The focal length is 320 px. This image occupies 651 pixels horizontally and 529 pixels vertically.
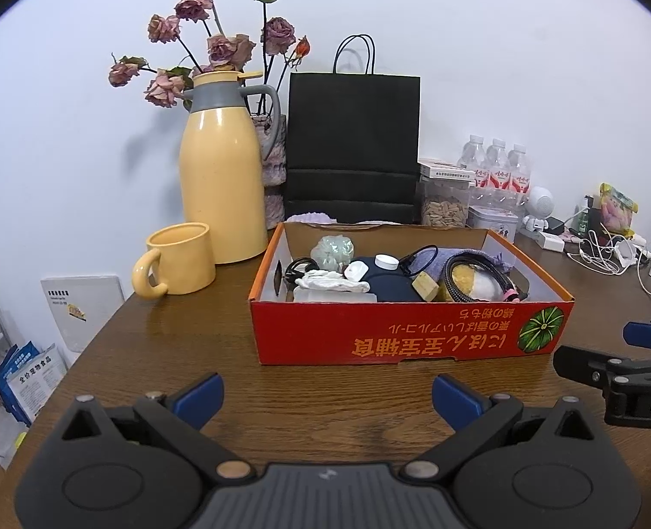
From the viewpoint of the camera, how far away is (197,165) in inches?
17.31

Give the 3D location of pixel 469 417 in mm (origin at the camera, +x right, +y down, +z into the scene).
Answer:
(52, 53, 96)

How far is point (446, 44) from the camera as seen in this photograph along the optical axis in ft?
1.901

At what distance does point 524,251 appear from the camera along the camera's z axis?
23.30 inches

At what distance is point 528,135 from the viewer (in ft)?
2.139

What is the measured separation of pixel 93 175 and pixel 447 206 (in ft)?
3.023

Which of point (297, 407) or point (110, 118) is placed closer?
point (297, 407)

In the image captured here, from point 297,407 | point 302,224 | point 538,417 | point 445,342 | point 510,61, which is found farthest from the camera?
point 510,61

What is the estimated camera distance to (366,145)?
1.931ft

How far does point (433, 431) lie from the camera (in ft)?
0.704

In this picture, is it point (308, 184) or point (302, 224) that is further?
point (308, 184)

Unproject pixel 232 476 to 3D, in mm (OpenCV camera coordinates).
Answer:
(-19, 43, 53)

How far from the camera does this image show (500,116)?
25.24 inches

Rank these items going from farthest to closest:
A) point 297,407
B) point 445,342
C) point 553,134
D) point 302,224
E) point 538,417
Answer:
point 553,134 > point 302,224 > point 445,342 > point 297,407 > point 538,417

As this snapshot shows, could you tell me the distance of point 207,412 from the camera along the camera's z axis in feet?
0.380

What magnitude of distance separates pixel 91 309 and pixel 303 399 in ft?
3.278

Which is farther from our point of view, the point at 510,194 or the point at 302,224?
the point at 510,194

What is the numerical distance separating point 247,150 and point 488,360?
43.4cm

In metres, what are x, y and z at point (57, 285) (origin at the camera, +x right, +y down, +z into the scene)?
(-0.950, 0.041, 0.839)

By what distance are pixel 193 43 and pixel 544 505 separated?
873 millimetres

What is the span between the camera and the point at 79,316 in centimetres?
88.4

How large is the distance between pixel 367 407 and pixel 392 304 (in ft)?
0.288

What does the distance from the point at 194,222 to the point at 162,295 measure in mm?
132
